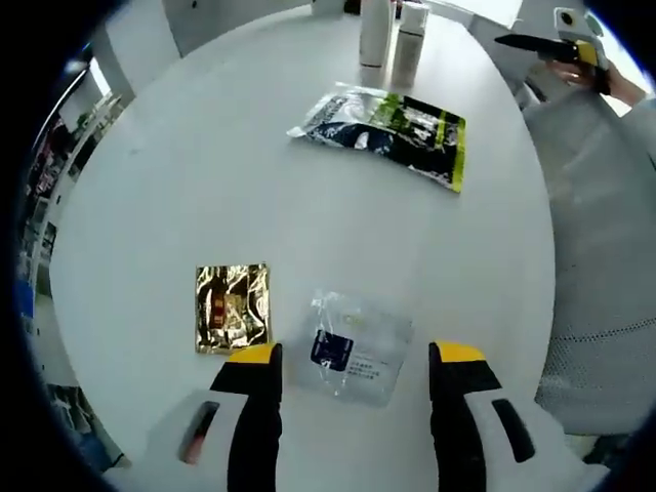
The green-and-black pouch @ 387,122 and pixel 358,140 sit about 4.1 centimetres from each other.
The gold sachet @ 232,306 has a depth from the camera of 12.8 centimetres.
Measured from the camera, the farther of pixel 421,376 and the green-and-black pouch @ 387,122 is the green-and-black pouch @ 387,122.
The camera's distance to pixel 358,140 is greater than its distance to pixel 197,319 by 4.4 centimetres.
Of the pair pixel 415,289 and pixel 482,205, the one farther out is pixel 482,205.
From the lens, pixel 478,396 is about 5.6 centimetres away.
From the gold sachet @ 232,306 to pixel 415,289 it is 12.3 centimetres.
